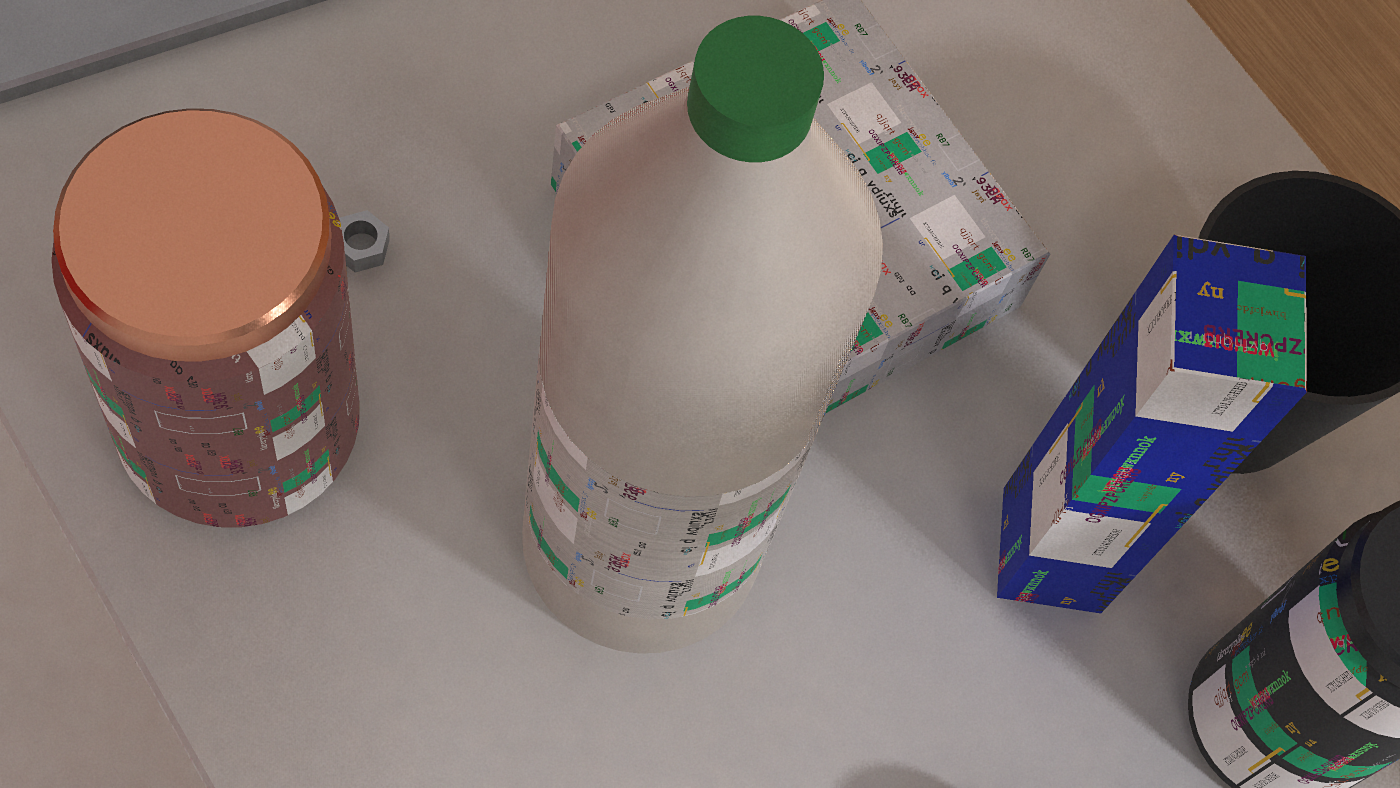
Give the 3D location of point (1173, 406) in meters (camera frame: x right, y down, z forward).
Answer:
(0.137, 0.004, 0.595)

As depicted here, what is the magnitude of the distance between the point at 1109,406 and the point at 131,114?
1.316 feet

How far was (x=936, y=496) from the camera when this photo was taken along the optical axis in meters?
0.771

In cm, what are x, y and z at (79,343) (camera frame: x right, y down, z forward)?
(-19.1, -1.6, 63.0)

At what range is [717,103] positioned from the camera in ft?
1.523

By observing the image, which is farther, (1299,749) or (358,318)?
(358,318)

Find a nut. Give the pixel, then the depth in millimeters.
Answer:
[366,227], 785 millimeters

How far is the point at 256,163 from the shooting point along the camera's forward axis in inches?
24.63

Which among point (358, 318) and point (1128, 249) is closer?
point (358, 318)

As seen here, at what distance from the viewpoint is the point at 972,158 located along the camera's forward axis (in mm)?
780

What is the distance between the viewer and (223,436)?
2.149ft

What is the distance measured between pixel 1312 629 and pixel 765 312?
233 mm

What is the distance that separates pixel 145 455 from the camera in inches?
26.90

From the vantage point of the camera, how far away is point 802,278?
50.9 cm

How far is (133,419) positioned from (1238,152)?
0.461 metres

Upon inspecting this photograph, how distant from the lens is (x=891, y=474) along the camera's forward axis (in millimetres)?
773

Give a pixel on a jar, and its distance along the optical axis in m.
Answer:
(211,313), 0.604 m

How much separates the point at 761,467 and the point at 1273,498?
0.286 meters

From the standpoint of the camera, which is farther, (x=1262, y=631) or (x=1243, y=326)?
(x=1262, y=631)
